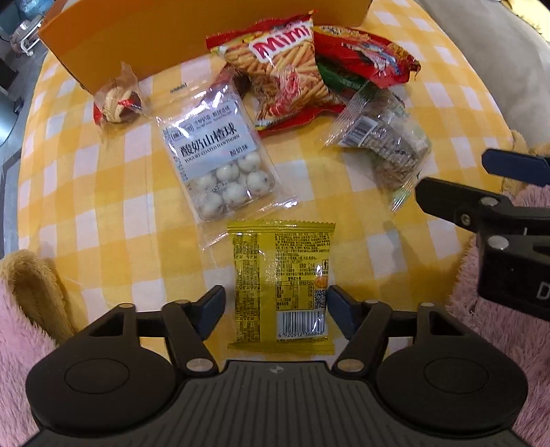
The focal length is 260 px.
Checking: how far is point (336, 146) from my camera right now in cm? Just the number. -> 18.2
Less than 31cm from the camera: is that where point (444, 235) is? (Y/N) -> Y
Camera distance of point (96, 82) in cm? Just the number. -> 16.2
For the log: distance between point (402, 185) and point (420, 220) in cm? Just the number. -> 3.4
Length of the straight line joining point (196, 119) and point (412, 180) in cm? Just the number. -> 15.8
